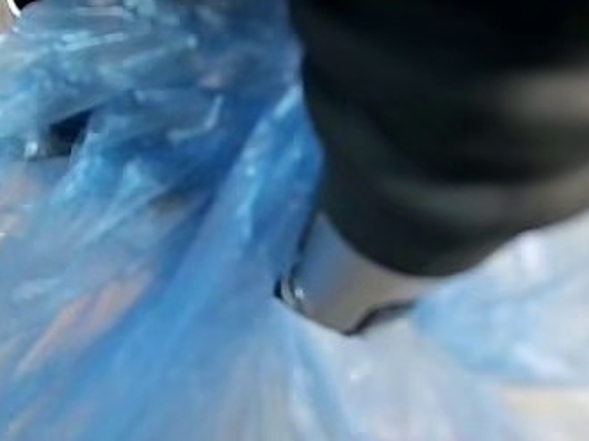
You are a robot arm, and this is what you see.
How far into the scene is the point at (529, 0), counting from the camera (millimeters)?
47 mm
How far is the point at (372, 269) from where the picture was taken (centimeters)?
8.7 cm
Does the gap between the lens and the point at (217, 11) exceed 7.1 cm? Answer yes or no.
yes
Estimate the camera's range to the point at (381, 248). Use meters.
0.080 m
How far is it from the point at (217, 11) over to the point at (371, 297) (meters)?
0.056 m
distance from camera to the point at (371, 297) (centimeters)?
9.6 cm
